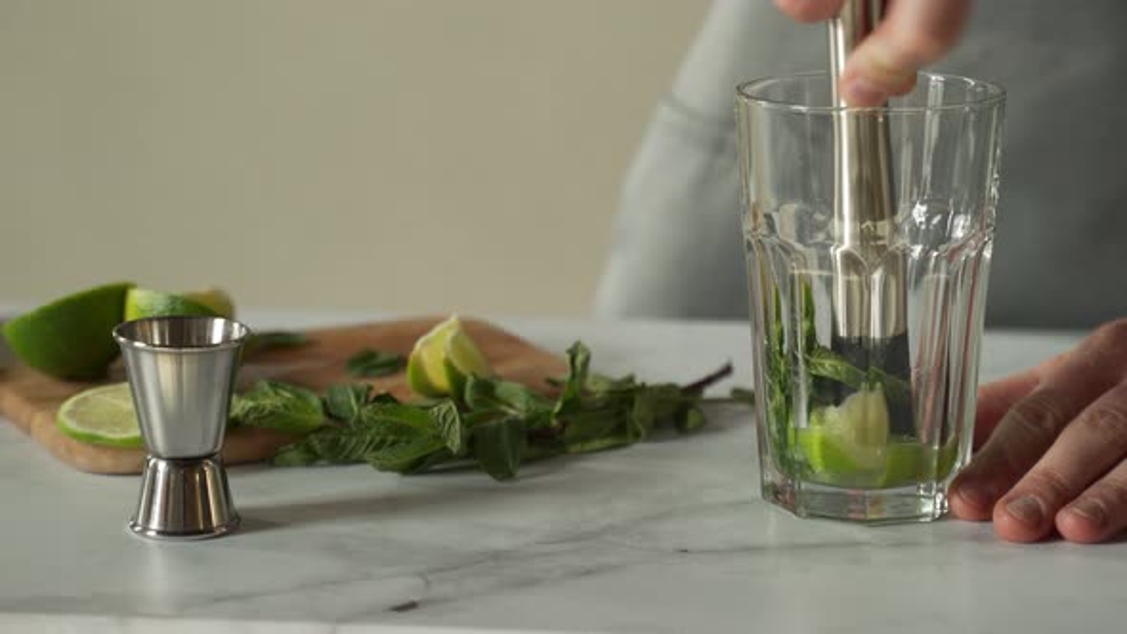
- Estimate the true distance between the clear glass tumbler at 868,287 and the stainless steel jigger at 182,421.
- 23.4 centimetres
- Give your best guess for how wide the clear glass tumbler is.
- 7.9 centimetres
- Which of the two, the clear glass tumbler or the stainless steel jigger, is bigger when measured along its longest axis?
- the clear glass tumbler
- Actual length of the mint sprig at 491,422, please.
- 17.5 centimetres
